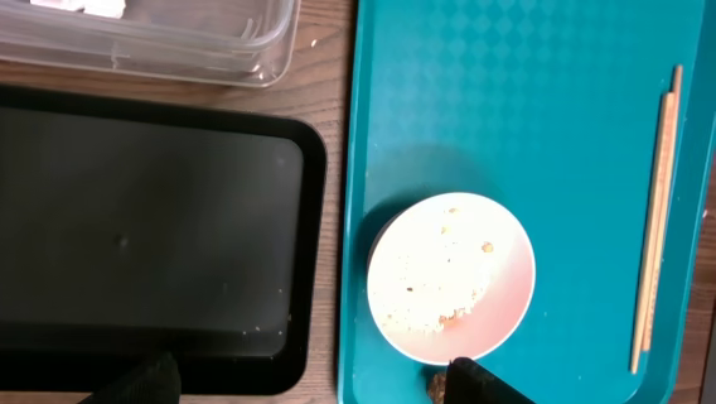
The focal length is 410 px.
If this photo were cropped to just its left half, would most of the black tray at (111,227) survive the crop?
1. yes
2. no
1.
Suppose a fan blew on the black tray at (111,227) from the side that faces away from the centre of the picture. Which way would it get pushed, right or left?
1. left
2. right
2.
